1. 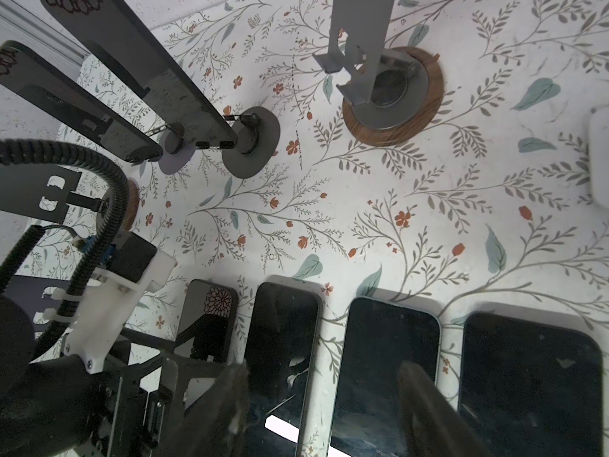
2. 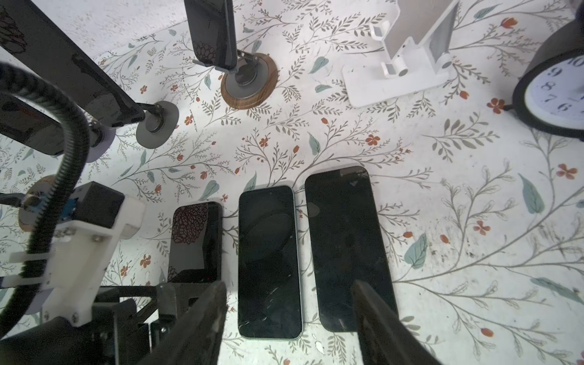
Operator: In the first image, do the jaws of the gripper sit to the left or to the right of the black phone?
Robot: left
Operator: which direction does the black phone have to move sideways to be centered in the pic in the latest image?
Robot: right
